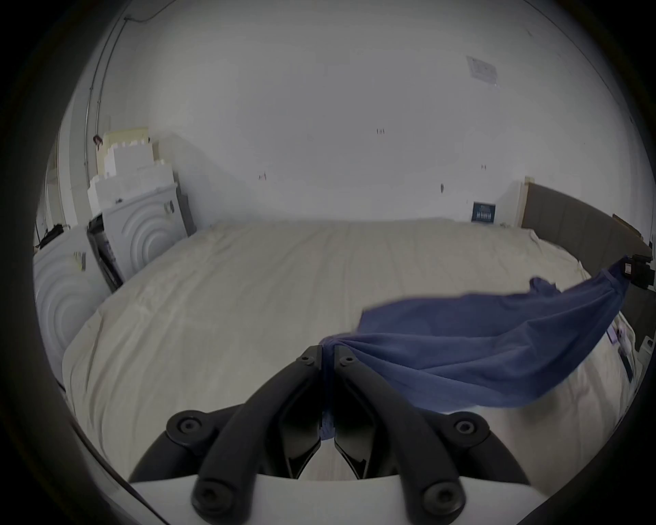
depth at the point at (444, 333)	0.282 m
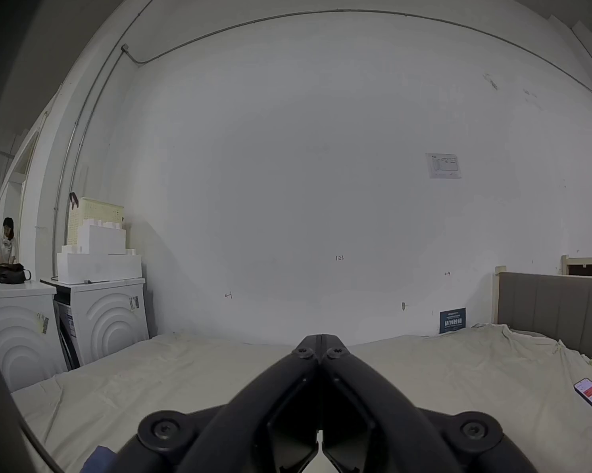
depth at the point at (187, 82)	1.474 m
